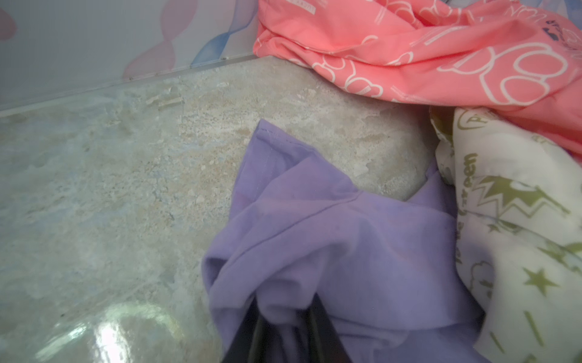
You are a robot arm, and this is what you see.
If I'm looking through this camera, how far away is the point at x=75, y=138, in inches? The camera is 5.4 inches from the point at x=75, y=138.
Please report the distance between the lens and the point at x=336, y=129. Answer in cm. It's about 19.5 centimeters away.
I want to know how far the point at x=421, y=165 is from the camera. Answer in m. Somewhere near 0.206 meters.
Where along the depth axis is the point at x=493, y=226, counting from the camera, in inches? The depth is 4.1 inches.
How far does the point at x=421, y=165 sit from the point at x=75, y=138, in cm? Estimated: 28.7 centimeters.
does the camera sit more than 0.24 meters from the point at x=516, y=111 no
